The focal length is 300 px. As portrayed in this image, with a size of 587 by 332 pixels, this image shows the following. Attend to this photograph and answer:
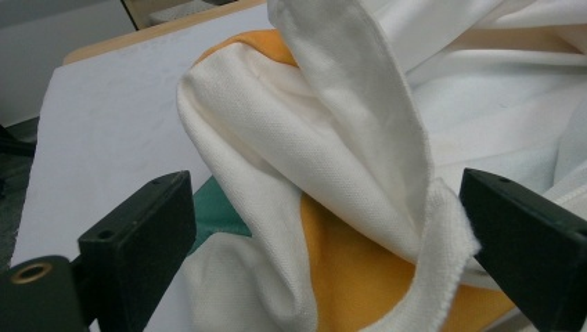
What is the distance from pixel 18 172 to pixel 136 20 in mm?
747

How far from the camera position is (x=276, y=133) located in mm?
121

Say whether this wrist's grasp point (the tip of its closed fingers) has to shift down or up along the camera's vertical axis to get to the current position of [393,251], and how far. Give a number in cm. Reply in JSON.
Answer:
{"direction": "down", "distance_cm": 2.6}

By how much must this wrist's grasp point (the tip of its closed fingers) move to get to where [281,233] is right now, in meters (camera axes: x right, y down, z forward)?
(-0.014, 0.018, 0.002)

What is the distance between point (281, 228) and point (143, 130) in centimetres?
18.4

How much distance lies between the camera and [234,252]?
0.14 meters

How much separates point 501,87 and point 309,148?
19.3 cm

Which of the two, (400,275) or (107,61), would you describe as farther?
(107,61)

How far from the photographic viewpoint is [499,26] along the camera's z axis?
0.755ft

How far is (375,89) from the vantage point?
0.12 m

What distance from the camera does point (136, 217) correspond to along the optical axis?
68 millimetres

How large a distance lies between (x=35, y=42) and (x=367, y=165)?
1445 mm

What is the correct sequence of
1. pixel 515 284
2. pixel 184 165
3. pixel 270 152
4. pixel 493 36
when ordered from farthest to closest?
pixel 493 36 → pixel 184 165 → pixel 270 152 → pixel 515 284

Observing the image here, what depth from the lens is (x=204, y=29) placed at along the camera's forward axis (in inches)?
14.25

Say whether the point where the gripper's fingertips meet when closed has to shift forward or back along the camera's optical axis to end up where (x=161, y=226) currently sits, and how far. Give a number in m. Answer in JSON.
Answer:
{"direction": "back", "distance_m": 0.038}

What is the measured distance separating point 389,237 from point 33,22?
4.726 feet

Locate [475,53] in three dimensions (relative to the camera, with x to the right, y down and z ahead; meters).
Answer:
(0.142, -0.088, 0.233)

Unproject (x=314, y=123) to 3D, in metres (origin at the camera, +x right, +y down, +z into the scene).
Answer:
(0.009, -0.018, 0.125)

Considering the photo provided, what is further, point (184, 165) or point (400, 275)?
point (184, 165)

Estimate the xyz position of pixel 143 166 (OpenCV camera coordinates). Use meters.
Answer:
(-0.110, 0.000, 0.219)

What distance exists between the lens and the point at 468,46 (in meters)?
0.24

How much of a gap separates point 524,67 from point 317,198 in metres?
0.22

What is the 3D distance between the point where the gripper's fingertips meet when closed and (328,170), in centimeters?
0.8

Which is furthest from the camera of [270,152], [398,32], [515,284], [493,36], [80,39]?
[80,39]

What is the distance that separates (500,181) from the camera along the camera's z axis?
79 millimetres

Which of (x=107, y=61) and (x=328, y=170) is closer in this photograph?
(x=328, y=170)

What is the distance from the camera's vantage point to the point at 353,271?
0.14 m
